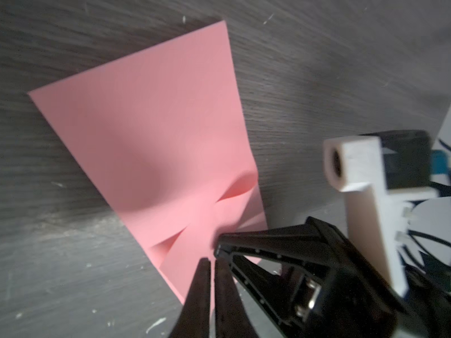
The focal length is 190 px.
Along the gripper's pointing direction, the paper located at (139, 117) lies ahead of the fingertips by 1.5 in.
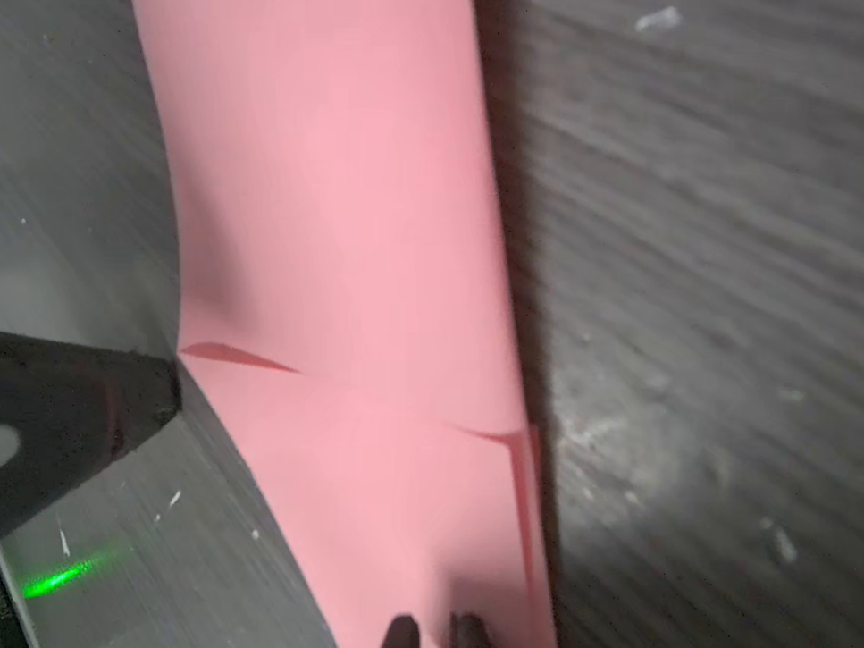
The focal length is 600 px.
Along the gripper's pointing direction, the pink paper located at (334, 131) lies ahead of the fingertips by 1.0 in.
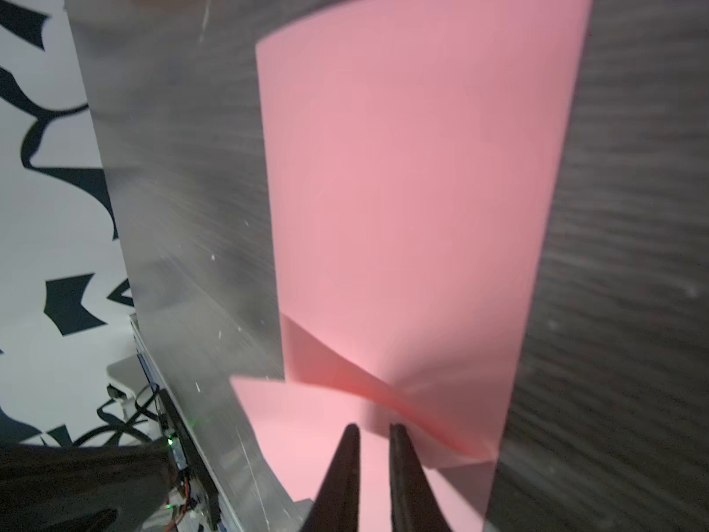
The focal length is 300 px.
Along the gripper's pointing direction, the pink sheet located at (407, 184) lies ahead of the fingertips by 0.6 in.
